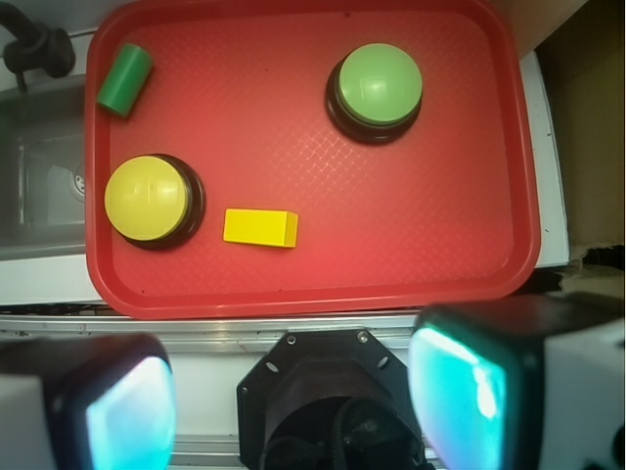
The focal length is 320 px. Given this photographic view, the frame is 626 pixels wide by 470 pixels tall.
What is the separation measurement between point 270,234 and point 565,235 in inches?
11.32

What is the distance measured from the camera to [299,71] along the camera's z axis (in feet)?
0.983

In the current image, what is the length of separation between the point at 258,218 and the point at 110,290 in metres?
0.147

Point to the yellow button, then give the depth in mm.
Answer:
(148,199), 264 mm

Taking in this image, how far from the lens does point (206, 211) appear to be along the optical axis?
294 mm

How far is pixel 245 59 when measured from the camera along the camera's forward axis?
300mm

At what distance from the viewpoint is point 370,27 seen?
30.1 cm

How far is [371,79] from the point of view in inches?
10.25

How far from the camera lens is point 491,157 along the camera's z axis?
0.296 m

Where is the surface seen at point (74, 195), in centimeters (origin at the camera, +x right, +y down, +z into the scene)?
(-22.3, -4.4, 31.1)

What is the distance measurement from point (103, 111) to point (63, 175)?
81 mm

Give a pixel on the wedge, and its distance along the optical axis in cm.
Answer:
(261,228), 27.8 cm

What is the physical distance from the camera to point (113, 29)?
293 millimetres

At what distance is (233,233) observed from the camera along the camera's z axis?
286 millimetres

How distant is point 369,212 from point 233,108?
0.522ft

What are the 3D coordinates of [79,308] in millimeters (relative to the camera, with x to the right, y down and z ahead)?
(-213, 68, 304)
